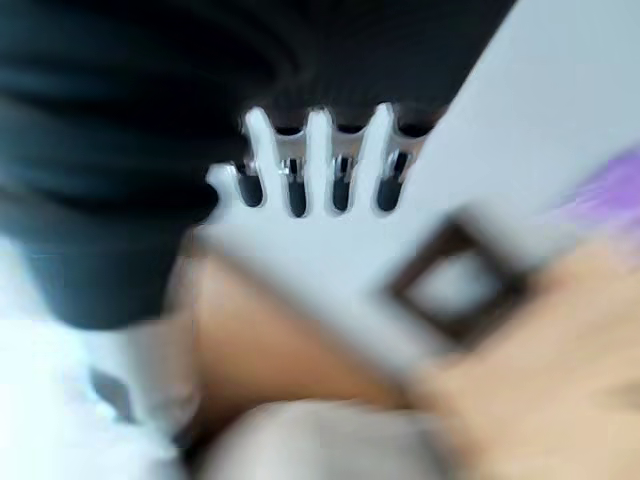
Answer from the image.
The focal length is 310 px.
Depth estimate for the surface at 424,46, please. 65mm.
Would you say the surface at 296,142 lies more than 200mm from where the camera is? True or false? False.
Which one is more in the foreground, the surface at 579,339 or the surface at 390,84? The surface at 390,84.
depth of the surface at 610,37 459mm.
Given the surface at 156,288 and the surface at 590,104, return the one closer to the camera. The surface at 156,288.
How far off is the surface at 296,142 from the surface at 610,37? 632mm.
